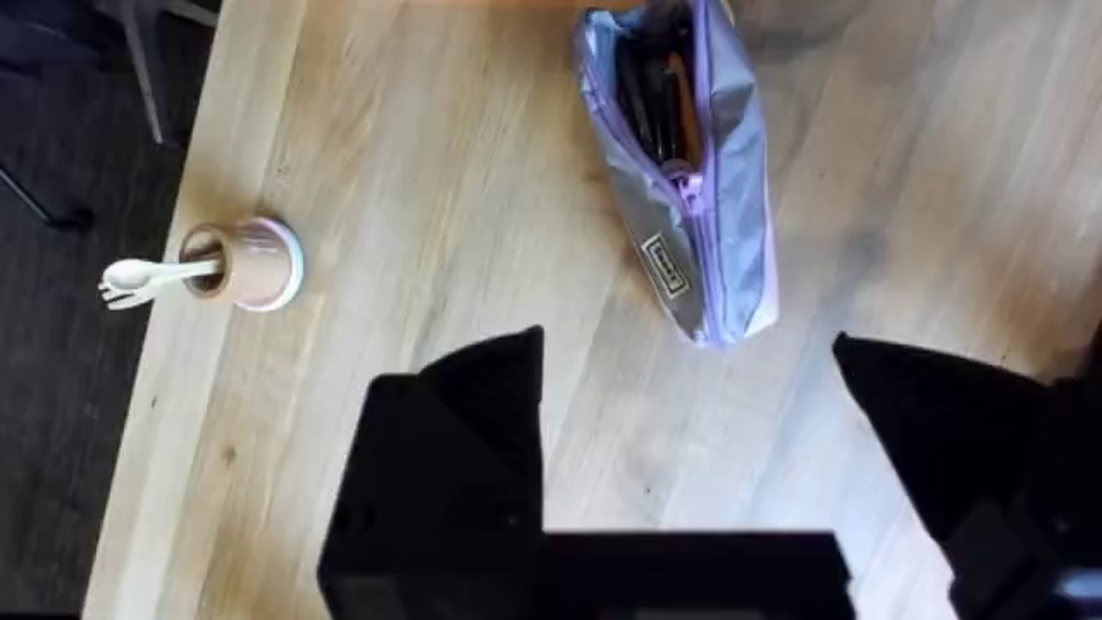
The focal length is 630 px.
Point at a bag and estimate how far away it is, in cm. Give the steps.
Pixel: (706, 173)
Edges: (611, 192), (765, 142)
Apparent size = sqrt((765 - 611)**2 + (192 - 142)**2) = 162 px
Real size ~ 9.5 cm
Distance from the camera = focal length * real size / apparent size = 630 * 9.5 / 162 = 36.9 cm
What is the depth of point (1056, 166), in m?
0.380
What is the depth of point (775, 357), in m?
0.429
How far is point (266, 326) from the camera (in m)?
0.551
